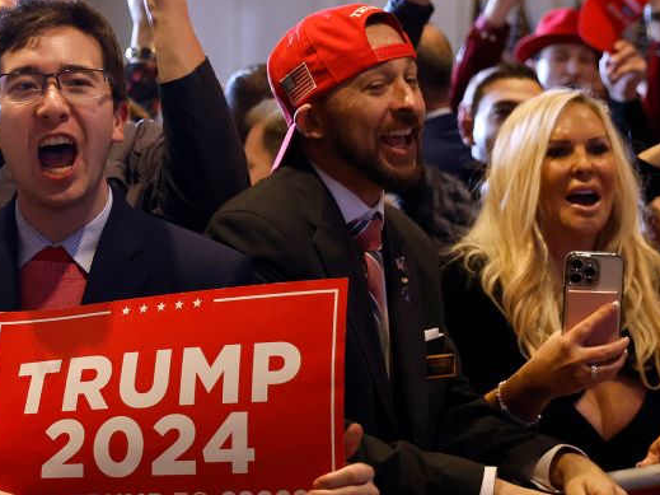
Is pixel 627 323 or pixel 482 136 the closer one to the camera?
pixel 627 323

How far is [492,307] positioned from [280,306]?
41.0 inches

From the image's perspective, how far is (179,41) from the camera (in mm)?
2688

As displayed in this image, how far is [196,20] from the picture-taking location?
493 inches

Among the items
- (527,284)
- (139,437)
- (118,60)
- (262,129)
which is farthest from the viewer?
(262,129)

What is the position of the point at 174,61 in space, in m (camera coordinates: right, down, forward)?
(-0.28, -0.34, 2.68)

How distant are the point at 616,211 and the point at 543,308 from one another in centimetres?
35

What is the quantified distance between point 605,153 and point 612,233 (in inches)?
6.4

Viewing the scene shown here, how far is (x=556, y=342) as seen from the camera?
241 centimetres

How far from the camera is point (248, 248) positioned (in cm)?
237

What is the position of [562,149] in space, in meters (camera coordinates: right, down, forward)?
(0.46, -0.20, 3.02)

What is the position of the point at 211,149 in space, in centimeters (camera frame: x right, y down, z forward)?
(-22, -18, 272)

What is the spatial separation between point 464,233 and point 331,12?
87 centimetres

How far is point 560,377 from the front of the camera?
2.43 metres

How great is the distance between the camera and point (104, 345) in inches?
74.1

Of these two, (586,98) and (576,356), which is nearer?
(576,356)

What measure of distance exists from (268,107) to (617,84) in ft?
3.57

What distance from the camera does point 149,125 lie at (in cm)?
328

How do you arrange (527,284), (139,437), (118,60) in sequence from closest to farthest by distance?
(139,437), (118,60), (527,284)

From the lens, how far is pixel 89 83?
219cm

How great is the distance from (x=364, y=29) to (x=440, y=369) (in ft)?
2.02

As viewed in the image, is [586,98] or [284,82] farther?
[586,98]

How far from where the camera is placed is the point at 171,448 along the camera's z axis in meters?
1.81
